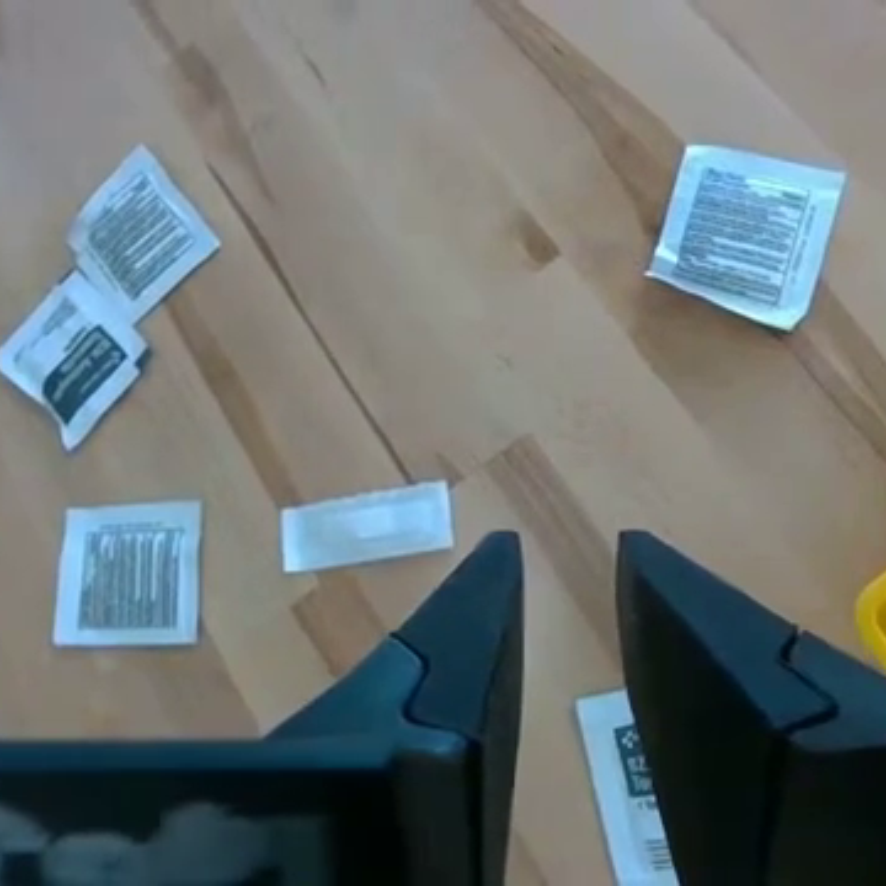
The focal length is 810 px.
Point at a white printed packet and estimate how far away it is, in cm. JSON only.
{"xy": [134, 542], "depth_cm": 28.9}
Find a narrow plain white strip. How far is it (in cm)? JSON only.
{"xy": [385, 525], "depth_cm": 26.8}
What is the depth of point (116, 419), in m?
0.30
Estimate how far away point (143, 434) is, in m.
0.30
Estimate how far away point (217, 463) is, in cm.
28.7
